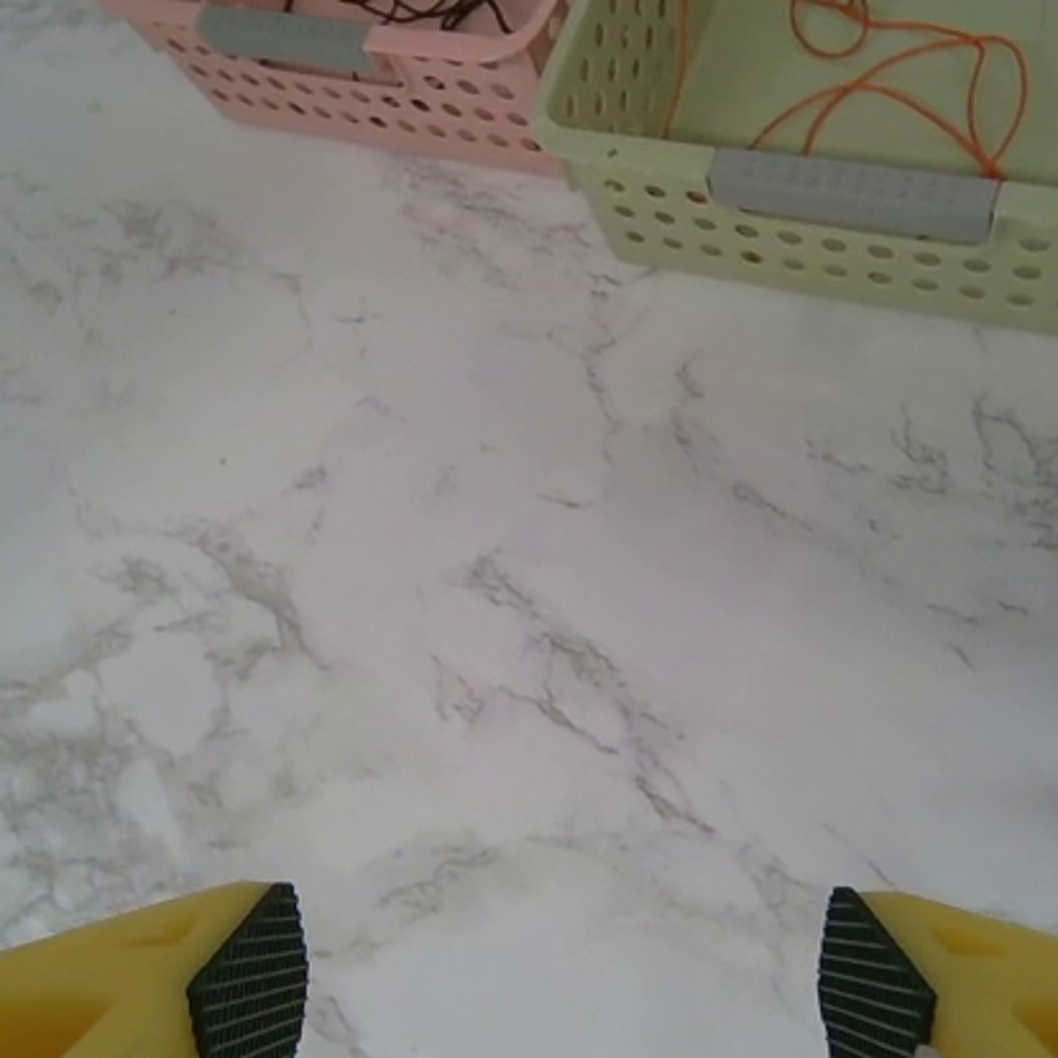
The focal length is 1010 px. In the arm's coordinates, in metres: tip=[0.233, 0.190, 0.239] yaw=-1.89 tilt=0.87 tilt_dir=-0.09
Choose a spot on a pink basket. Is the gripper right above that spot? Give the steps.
Pink basket: at (463, 98)
Going straight down, the gripper lands at: (770, 946)
Gap right in the image ≈ -0.084 m
Gap up in the image ≈ 0.288 m
Image right, in the arm's axes = (cos(yaw), sin(yaw)) = (cos(-1.89), sin(-1.89)) = (-0.314, -0.949)
Image up, in the arm's axes = (-sin(yaw), cos(yaw)) = (0.949, -0.314)
Move = gap right · image right + gap up · image up = -0.084 · (-0.314, -0.949) + 0.288 · (0.949, -0.314) = (0.300, -0.011) m
Target = tip + move = (0.233, 0.190) + (0.300, -0.011) = (0.533, 0.179) m
Length of the move = √(0.300² + (-0.011)²) = 0.300 m
Lined up (within 0.02 m)? 0.300 ≥ 0.02, so no
